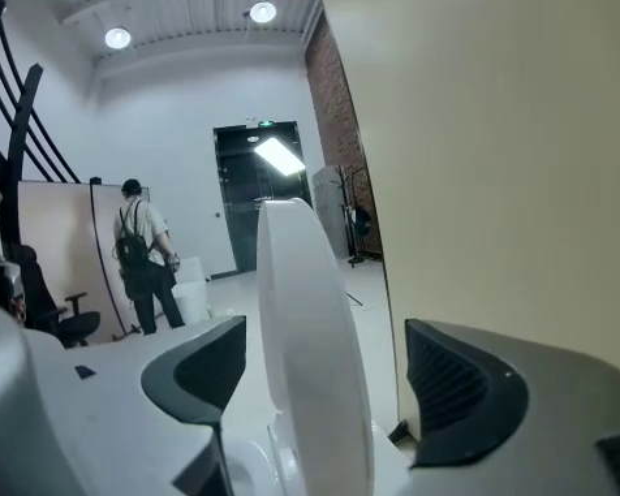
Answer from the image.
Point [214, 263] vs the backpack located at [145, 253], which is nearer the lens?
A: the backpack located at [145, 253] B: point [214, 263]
A
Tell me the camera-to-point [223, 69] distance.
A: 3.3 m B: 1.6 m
A
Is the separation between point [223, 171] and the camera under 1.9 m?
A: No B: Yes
A
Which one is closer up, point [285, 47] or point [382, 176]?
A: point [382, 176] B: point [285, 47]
A
